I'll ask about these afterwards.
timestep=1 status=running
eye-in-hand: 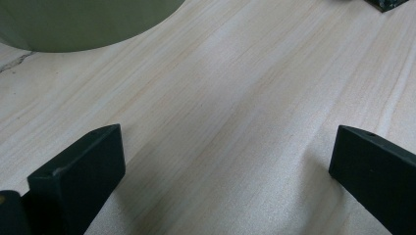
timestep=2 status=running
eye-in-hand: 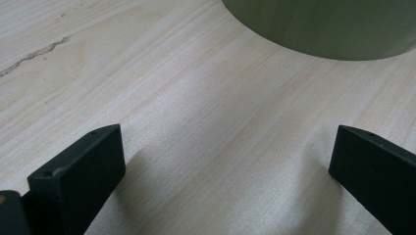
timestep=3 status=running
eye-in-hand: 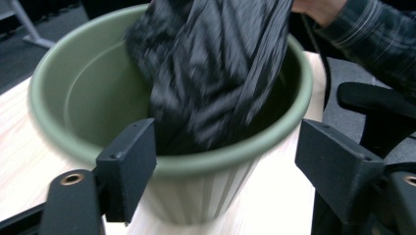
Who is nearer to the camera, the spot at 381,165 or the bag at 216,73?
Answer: the spot at 381,165
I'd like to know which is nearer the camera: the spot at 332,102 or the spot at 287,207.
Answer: the spot at 287,207
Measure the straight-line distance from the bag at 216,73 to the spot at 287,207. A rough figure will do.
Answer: 0.22 meters
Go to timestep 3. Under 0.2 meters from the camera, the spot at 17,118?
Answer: no
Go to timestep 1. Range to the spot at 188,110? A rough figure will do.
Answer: 0.11 meters
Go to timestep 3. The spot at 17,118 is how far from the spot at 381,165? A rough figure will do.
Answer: 0.51 meters
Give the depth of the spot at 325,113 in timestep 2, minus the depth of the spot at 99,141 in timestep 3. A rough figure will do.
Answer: -0.10 meters
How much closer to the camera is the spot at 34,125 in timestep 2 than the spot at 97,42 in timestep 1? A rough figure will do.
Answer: 0.02 meters
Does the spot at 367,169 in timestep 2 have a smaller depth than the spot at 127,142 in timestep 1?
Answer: yes
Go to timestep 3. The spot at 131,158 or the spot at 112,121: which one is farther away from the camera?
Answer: the spot at 112,121
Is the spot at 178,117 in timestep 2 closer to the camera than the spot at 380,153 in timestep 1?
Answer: no
